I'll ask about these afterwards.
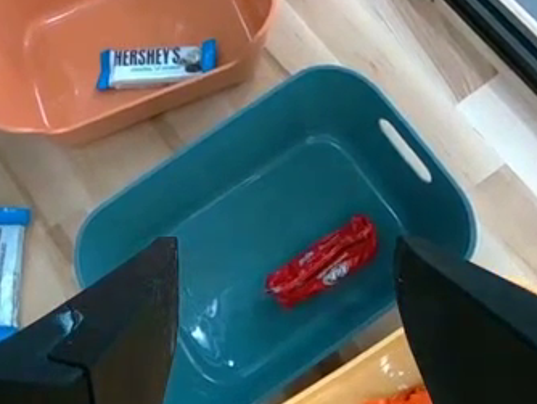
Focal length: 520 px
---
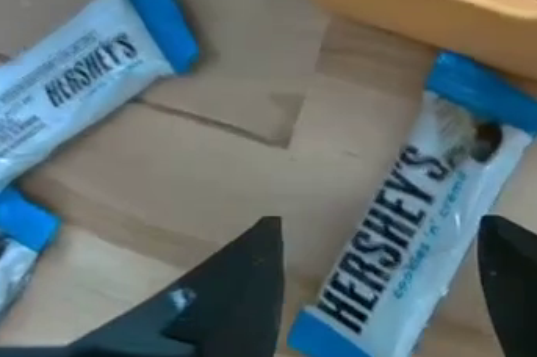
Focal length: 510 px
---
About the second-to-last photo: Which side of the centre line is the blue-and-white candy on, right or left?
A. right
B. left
B. left

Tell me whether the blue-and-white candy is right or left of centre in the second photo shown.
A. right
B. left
A. right

